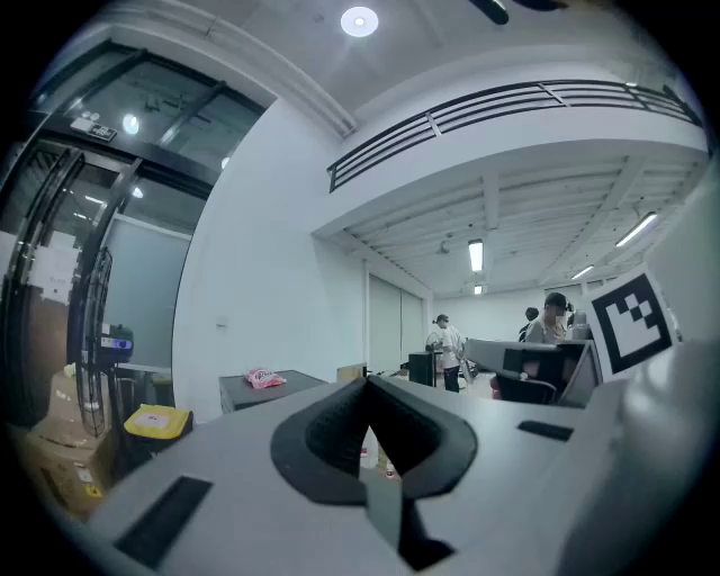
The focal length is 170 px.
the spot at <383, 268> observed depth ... 317.8 cm.
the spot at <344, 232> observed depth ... 237.6 cm.
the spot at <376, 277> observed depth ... 339.6 cm.
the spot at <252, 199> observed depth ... 142.5 cm.
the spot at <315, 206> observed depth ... 206.8 cm.
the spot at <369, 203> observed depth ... 151.8 cm.
